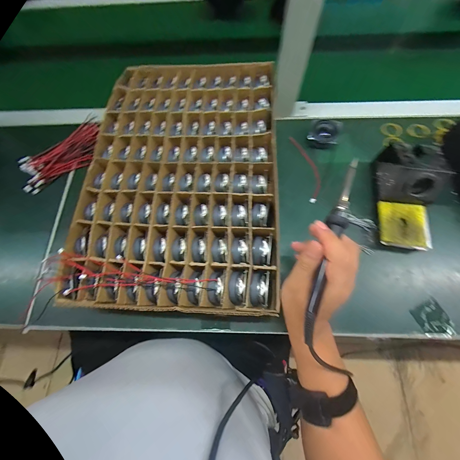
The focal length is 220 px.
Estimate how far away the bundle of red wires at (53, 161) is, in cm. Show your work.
Endpoints: (20, 170), (100, 124)
Physical size ≈ 17.0 cm
Size in pixels = sqrt((100 - 20)^2 + (170 - 124)^2) = 92 px
Depth = focal length * physical size / size in pixels = 220 * 17.0 / 92 = 40.7 cm
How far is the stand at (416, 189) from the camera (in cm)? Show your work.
Endpoints: (417, 144), (417, 250)
Physical size ≈ 16.4 cm
Size in pixels = 250 - 144 = 106 px
Depth = focal length * physical size / size in pixels = 220 * 16.4 / 106 = 34.0 cm
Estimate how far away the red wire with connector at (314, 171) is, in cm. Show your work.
Endpoints: (292, 137), (314, 203)
Physical size ≈ 12.8 cm
Size in pixels = sqrt((314 - 292)^2 + (203 - 137)^2) = 70 px
Depth = focal length * physical size / size in pixels = 220 * 12.8 / 70 = 40.2 cm
